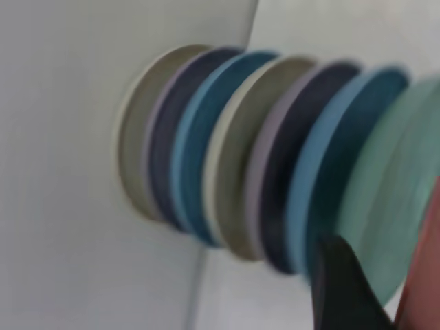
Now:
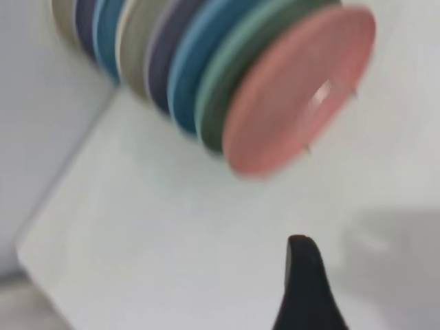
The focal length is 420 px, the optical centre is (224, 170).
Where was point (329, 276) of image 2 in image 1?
out of view
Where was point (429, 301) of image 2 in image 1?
out of view
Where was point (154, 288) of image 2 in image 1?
out of view
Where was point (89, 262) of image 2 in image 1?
out of view
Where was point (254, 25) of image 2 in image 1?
[381, 185]
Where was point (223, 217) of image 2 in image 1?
out of view
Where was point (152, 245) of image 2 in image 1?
out of view
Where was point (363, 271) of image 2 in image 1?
out of view
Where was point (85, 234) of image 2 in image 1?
out of view
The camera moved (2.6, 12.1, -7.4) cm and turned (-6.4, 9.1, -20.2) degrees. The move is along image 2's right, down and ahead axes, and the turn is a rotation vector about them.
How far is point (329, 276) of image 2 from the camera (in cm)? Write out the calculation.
Same point in image 1: out of view, so can't triangulate
Depth by eye ≈ 49.2 cm
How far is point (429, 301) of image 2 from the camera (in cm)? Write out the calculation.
Same point in image 1: out of view, so can't triangulate
Depth by eye ≈ 45.2 cm
